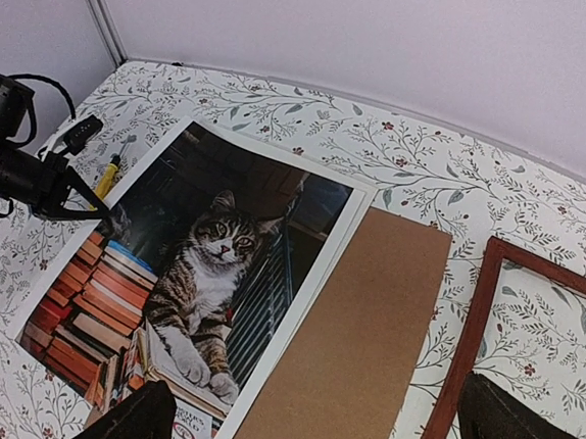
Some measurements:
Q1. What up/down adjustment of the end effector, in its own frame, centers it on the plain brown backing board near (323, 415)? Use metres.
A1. 0.215 down

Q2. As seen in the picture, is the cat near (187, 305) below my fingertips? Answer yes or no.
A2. No.

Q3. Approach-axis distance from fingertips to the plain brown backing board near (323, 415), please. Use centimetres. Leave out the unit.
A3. 13.8

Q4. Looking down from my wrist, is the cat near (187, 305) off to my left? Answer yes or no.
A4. Yes.

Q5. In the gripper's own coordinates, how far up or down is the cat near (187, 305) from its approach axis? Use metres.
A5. 0.155 down

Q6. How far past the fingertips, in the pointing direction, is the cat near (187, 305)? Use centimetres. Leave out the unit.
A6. 23.7

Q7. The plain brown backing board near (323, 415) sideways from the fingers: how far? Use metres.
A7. 0.012 to the right

